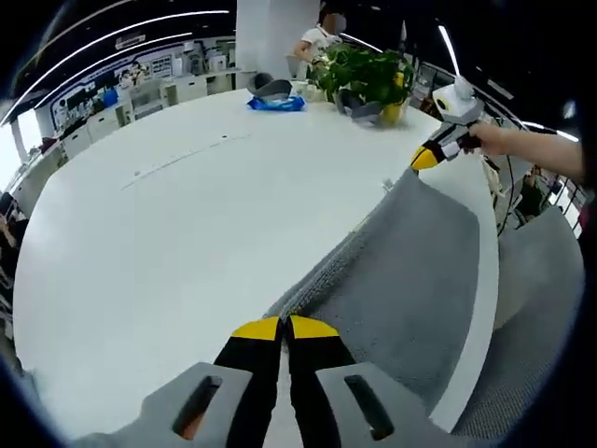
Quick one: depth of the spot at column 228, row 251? Somewhere near 194 mm.
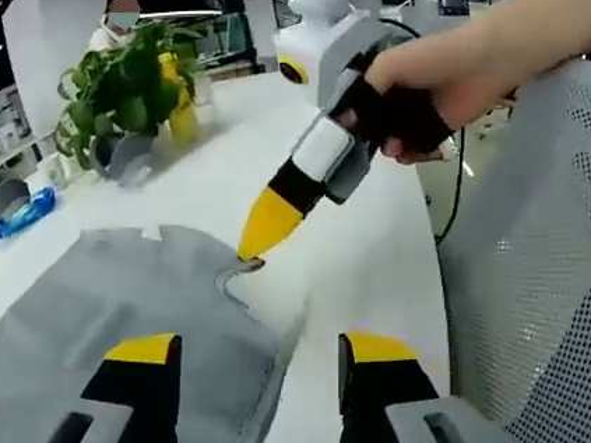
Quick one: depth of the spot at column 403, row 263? Somewhere near 244 mm.
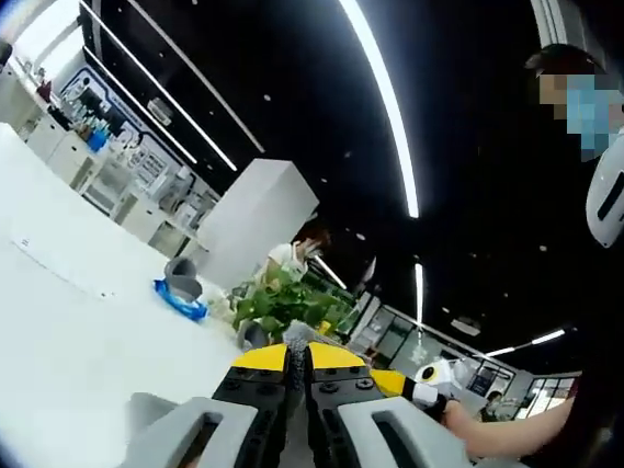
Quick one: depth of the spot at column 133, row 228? Somewhere near 2008 mm.
